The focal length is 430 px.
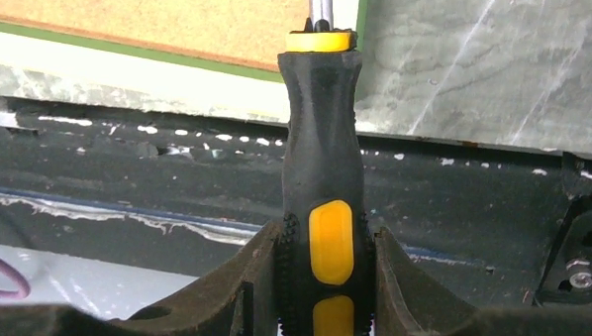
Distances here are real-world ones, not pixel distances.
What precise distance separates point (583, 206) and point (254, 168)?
150 mm

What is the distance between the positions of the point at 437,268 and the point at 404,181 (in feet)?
0.187

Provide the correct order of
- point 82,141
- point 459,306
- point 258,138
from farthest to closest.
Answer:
point 82,141 → point 258,138 → point 459,306

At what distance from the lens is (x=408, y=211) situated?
203 millimetres

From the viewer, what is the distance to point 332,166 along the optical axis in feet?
0.371

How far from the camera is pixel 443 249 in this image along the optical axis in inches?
8.30

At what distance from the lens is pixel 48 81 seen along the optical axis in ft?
0.724

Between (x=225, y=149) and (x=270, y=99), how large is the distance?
0.138 feet

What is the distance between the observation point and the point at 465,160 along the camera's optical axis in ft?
0.577

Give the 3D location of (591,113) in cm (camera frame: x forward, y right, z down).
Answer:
(14.7, 10.9, -2.0)

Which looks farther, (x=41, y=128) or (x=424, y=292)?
(x=41, y=128)

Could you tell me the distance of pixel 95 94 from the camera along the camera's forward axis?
0.217m

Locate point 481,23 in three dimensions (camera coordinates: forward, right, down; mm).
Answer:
(141, 63, -49)

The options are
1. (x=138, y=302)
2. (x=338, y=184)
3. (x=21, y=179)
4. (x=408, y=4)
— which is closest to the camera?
(x=338, y=184)

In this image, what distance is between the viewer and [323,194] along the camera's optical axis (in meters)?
0.113

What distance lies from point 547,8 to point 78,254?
0.315 metres

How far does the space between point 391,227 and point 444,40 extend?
3.92 inches

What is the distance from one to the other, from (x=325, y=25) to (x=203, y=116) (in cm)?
11.0

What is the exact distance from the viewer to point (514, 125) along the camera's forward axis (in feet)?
0.525

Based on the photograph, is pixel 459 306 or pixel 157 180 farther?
pixel 157 180

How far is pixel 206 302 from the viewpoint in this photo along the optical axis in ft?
0.262

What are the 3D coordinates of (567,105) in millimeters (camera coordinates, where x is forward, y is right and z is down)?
(148, 101, -23)

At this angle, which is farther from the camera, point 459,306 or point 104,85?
point 104,85
